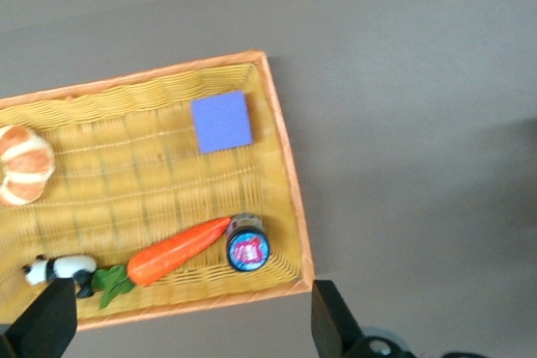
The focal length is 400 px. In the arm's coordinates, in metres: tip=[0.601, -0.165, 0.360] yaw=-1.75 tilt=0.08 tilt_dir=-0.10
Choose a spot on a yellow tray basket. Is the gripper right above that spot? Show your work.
Yellow tray basket: pixel (291, 180)
Where the gripper would land: (213, 197)
Offset right in the image ≈ 0.090 m
Offset up in the image ≈ 0.025 m
Image right, in the arm's axes = (cos(yaw), sin(yaw)) = (cos(-1.75), sin(-1.75)) = (-0.178, -0.984)
Image up, in the arm's axes = (-sin(yaw), cos(yaw)) = (0.984, -0.178)
Move = offset right × image right + offset up × image up = 0.090 × (-0.178, -0.984) + 0.025 × (0.984, -0.178) = (0.009, -0.093) m
Target = tip + move = (0.601, -0.165) + (0.009, -0.093) = (0.610, -0.258) m
Distance to move = √(0.009² + (-0.093)²) = 0.093 m
Lined up (within 0.02 m)? 0.093 ≥ 0.02, so no
